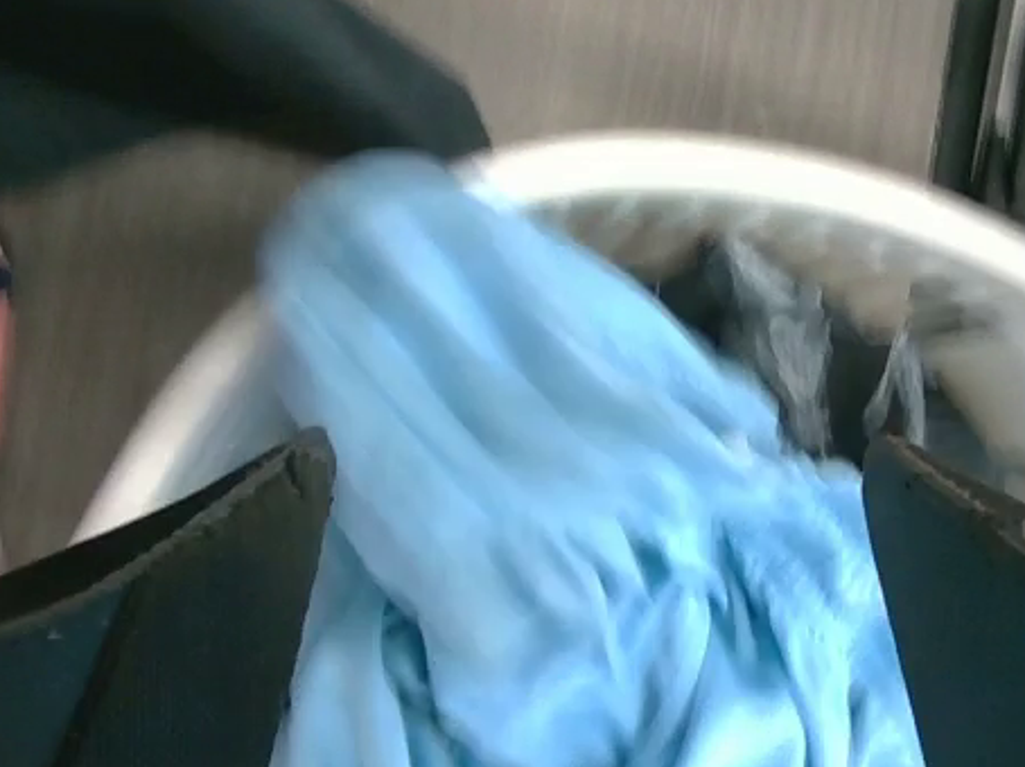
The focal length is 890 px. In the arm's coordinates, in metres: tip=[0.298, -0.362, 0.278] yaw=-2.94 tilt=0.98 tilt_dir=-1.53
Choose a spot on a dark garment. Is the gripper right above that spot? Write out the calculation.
Dark garment: pixel (25, 43)
Spot straight below the gripper: (520, 436)
Gap right in the picture: about -0.159 m
Gap up in the picture: about 0.130 m
Picture right, in the arm's axes = (cos(yaw), sin(yaw)) = (cos(-2.94), sin(-2.94)) = (-0.980, -0.200)
Picture up, in the arm's axes = (-sin(yaw), cos(yaw)) = (0.200, -0.980)
Move = gap right * picture right + gap up * picture up = -0.159 * (-0.980, -0.200) + 0.130 * (0.200, -0.980) = (0.182, -0.096) m
New position = tip + move = (0.298, -0.362) + (0.182, -0.096) = (0.480, -0.458) m
Length of the move = sqrt(0.182^2 + (-0.096)^2) = 0.206 m
Lined up (within 0.02 m)? 0.206 >= 0.02, so no
